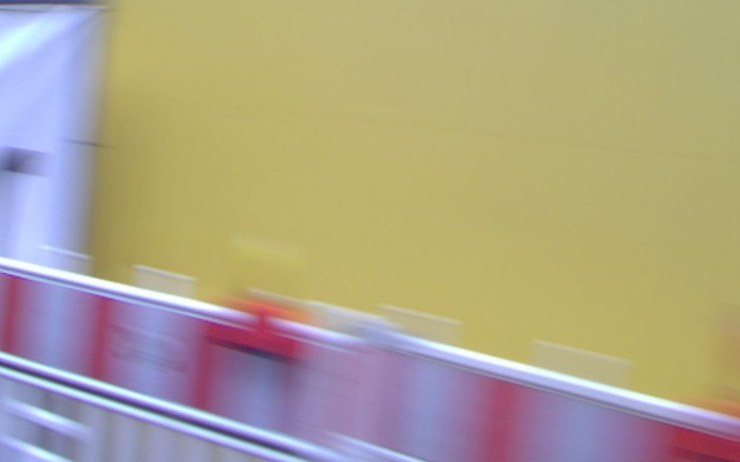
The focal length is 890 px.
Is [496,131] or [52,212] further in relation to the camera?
[52,212]

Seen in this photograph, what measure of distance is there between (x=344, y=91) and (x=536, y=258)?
0.80m

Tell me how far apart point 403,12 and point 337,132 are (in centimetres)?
41

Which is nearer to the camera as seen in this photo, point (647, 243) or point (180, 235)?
point (647, 243)

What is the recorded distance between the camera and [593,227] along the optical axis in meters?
2.41

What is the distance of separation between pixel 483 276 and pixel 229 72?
1.12 metres

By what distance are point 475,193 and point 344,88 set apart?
549 mm

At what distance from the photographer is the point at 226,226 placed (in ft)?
9.75

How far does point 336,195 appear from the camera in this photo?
9.13ft

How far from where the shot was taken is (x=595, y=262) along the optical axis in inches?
94.4

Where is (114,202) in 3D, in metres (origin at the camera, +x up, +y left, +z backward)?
(0.10, 0.95, -3.28)

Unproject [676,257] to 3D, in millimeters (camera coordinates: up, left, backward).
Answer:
(-62, -775, -2308)

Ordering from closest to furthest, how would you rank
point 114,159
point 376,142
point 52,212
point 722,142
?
point 722,142 < point 376,142 < point 52,212 < point 114,159

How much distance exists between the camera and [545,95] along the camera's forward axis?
248 centimetres

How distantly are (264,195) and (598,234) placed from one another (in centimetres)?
108

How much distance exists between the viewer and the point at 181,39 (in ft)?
10.2

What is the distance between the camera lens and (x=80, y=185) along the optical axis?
3.18m

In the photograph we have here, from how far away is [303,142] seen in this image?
286 centimetres

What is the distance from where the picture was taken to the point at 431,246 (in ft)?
8.61

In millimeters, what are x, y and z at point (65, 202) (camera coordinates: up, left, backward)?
(93, 1056, -3060)

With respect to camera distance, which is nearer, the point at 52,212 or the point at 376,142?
the point at 376,142

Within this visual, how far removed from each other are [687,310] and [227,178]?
151cm

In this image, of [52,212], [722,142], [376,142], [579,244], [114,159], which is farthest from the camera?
[114,159]
